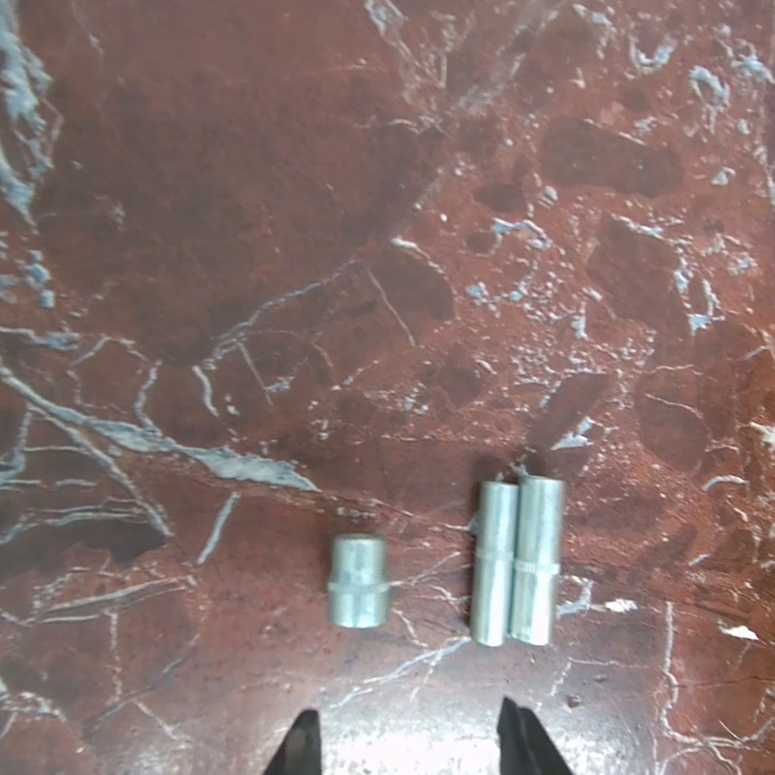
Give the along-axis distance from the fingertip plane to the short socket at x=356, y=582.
5.0 centimetres

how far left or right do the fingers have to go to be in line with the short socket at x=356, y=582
Left 1.6 centimetres

